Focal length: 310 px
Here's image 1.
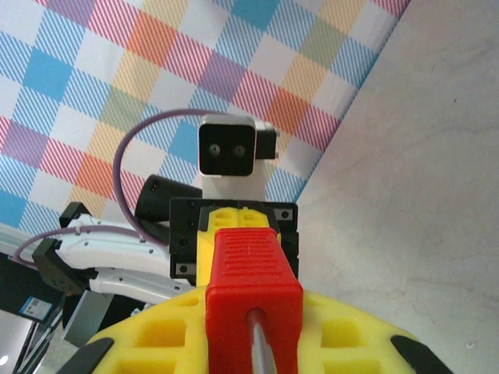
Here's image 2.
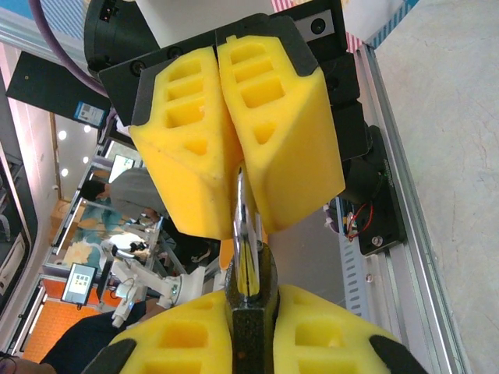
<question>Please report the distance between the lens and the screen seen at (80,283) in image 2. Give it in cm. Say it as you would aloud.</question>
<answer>Two hundred seventy-three centimetres</answer>
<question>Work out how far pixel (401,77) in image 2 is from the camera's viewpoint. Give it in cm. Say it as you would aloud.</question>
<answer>Forty-six centimetres</answer>
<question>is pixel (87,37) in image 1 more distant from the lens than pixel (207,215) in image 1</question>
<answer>Yes</answer>
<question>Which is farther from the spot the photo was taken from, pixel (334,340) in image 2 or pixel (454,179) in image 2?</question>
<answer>Pixel (454,179) in image 2</answer>
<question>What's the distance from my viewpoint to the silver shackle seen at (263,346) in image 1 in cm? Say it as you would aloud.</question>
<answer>Six centimetres</answer>
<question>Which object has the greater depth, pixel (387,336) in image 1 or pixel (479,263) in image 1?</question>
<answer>Pixel (479,263) in image 1</answer>
